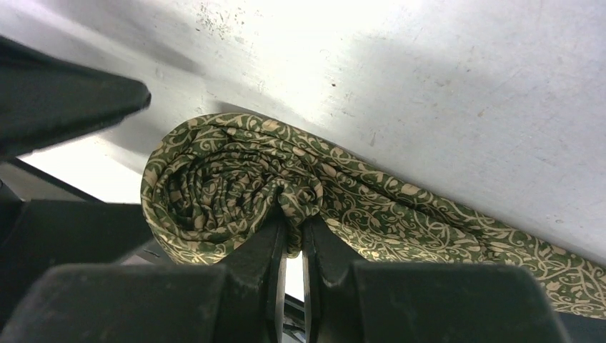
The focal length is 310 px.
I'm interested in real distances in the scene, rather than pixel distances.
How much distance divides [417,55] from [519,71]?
2.5 centimetres

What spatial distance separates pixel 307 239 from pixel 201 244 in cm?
5.2

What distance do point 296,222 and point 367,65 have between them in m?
0.063

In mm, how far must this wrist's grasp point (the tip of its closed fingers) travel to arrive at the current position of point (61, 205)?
124

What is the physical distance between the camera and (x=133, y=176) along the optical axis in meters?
0.227

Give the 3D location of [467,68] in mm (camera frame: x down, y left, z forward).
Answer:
(-27, -44, 81)

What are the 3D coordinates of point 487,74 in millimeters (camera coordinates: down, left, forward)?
(-25, -49, 80)

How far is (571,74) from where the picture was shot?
0.073 meters

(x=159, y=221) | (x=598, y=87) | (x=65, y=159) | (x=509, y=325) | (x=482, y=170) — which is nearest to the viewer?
(x=509, y=325)

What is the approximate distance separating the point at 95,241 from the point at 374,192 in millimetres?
138

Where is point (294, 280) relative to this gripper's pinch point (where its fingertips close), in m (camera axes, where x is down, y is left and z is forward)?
(0.076, 0.002, 0.117)

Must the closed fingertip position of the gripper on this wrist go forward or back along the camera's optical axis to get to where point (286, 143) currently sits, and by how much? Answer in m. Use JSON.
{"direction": "back", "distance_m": 0.023}

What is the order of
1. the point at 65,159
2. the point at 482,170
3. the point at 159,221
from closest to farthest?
the point at 482,170 → the point at 159,221 → the point at 65,159

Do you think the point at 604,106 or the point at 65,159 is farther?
the point at 65,159

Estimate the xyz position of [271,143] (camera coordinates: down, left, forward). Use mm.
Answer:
(-11, 12, 126)

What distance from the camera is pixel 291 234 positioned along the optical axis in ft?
0.412

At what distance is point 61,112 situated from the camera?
86 millimetres

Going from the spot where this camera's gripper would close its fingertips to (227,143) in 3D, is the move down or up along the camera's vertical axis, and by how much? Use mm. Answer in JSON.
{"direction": "up", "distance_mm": 30}

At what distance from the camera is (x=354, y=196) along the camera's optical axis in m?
0.129

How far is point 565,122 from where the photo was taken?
82mm

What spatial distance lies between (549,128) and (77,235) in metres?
0.199

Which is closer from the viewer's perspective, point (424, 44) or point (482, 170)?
point (424, 44)

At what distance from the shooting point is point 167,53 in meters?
0.119

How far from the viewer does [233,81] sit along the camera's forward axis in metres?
0.117

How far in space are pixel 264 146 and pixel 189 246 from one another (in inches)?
2.02

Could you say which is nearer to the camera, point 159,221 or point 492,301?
point 492,301

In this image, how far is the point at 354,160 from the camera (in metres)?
0.122
